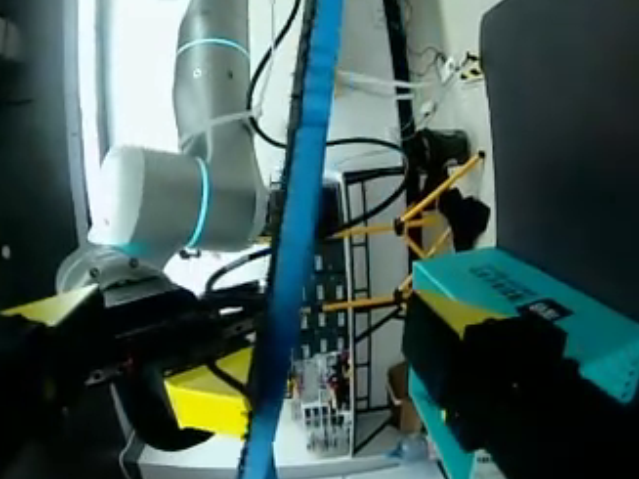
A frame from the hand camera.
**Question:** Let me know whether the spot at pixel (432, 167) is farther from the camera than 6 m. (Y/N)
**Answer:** N.

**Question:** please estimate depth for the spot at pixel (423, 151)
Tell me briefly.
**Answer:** About 2.40 m from the camera.

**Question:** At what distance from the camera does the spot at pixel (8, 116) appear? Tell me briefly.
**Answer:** Depth: 2.50 m.

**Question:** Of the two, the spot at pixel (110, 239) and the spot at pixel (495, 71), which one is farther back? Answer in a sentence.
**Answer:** The spot at pixel (495, 71) is the more distant one.

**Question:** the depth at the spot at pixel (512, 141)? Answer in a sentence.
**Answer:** It's roughly 0.59 m from the lens.

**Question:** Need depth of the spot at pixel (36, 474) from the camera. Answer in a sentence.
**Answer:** It's about 2.73 m away.

